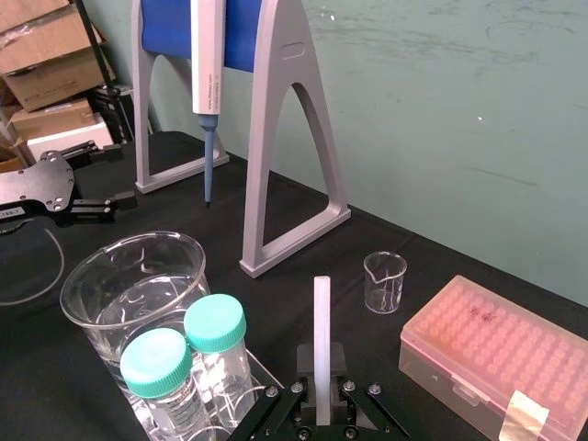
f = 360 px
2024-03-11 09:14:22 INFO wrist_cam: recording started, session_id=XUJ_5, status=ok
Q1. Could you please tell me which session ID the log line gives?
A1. The session ID given in the log line is XUJ_5.

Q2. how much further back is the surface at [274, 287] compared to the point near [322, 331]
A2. Around 24 cm

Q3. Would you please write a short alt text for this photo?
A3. Laboratory glassware, a pipette on a stand and a pink box sit on a black-covered table beside a pale green wall.

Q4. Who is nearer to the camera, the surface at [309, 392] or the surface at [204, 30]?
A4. The surface at [309, 392]

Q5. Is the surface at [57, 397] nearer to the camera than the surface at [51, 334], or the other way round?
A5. The surface at [57, 397]

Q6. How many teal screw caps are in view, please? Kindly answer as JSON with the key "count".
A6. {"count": 2}

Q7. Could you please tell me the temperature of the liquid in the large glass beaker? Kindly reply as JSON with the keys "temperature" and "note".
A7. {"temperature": null, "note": "I'm sorry, but the temperature can't be told from the photo."}

